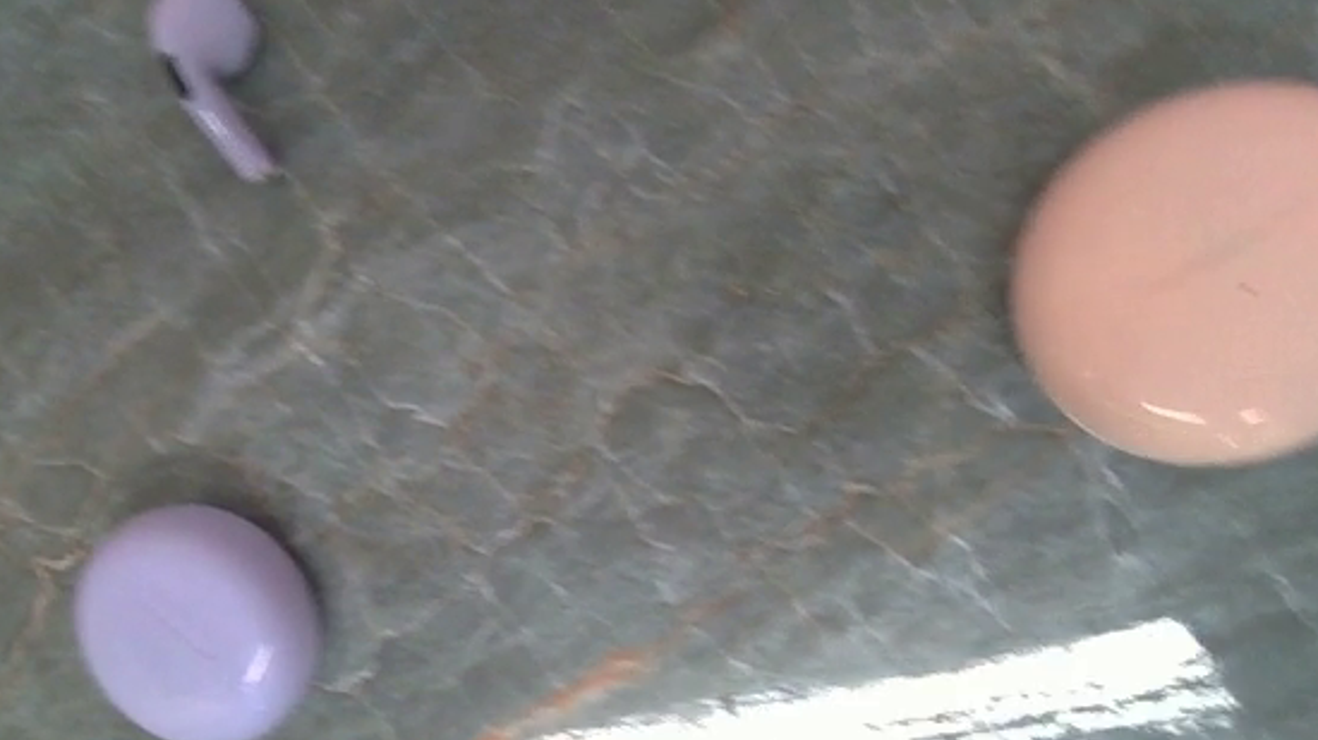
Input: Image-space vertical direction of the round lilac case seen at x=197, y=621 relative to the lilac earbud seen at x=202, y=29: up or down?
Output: Down.
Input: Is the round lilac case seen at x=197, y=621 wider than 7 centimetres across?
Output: No.
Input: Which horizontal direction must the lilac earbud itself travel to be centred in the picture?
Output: Right.
